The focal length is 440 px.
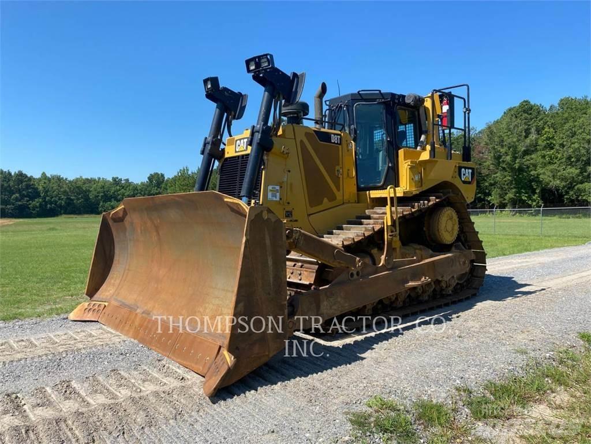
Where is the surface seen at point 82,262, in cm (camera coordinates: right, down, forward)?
(-668, 127, 1370)

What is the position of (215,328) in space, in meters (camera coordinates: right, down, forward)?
(-0.77, 1.01, 4.19)

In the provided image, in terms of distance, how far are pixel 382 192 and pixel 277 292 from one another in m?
3.01

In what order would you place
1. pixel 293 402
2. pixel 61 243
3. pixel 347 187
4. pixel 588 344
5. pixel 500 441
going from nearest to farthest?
pixel 500 441 → pixel 293 402 → pixel 588 344 → pixel 347 187 → pixel 61 243

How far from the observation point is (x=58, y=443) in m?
3.02

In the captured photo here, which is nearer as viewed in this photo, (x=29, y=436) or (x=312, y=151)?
(x=29, y=436)

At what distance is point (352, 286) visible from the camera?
5336 millimetres

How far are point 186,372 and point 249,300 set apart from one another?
42.4 inches

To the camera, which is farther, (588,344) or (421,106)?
(421,106)

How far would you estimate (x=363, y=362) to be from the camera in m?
4.56

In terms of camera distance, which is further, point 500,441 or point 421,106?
point 421,106

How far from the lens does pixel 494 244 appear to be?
17922mm

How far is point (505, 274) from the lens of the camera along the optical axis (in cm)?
1023

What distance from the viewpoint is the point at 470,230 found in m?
7.82

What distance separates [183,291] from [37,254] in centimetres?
1512

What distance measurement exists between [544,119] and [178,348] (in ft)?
198

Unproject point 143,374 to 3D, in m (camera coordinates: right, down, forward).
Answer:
(-1.48, 1.48, 4.25)

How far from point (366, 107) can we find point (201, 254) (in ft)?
12.2

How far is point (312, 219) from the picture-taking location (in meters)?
6.11

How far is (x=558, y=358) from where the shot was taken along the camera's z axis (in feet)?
15.0

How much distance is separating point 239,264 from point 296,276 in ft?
6.32

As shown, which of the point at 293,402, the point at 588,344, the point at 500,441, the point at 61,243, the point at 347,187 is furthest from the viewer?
the point at 61,243

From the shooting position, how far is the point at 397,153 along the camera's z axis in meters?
6.82
